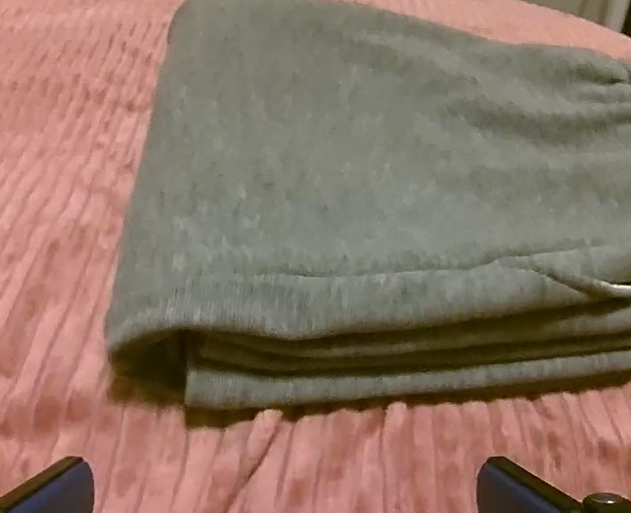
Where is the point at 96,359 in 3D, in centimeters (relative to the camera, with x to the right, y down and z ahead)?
(-8.6, 3.9, 22.3)

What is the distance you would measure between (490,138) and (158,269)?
7.34 inches

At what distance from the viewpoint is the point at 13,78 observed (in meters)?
0.39

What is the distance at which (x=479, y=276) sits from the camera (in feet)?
0.67

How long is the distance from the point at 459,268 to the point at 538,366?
5.5 centimetres

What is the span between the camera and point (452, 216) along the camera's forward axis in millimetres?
255

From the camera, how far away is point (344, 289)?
0.20 meters

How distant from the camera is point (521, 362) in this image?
0.22 metres

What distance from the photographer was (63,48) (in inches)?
16.80

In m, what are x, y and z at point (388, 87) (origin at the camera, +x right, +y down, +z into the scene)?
(0.039, -0.091, 0.315)

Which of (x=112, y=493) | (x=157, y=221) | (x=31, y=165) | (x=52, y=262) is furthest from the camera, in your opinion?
(x=31, y=165)

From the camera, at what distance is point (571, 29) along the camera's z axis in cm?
56.7

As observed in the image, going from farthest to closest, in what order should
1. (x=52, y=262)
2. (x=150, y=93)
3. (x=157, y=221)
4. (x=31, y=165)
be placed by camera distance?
1. (x=150, y=93)
2. (x=31, y=165)
3. (x=52, y=262)
4. (x=157, y=221)

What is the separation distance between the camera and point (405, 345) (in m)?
0.20

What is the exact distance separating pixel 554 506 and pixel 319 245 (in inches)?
5.40

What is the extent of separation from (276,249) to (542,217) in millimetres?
124

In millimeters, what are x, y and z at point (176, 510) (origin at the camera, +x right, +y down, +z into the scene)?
(-45, 82, 179)

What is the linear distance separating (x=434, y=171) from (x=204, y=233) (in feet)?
0.40

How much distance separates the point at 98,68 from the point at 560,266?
1.129ft

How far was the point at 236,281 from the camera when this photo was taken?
0.20 meters

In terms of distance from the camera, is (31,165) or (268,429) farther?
(31,165)

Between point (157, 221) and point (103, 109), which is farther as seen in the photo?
point (103, 109)
